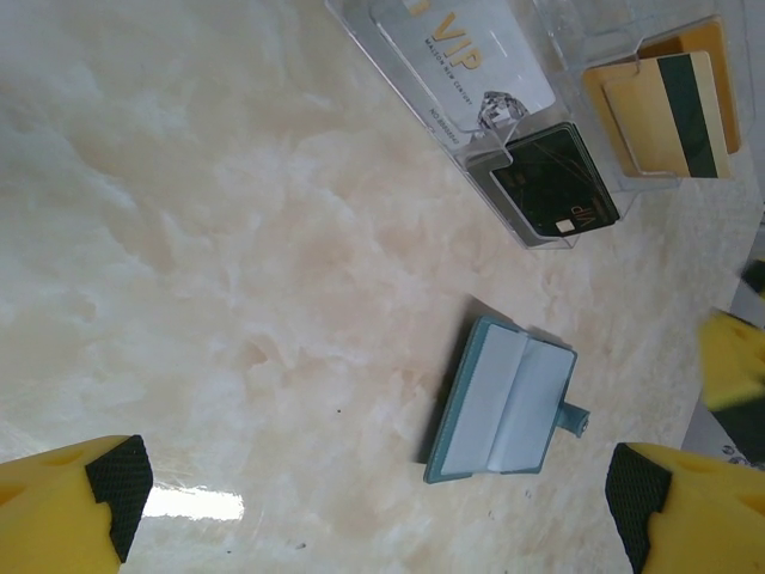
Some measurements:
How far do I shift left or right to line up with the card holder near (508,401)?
9.0 cm right
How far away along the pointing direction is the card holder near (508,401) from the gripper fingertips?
18.9 cm
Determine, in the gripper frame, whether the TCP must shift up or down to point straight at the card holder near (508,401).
down
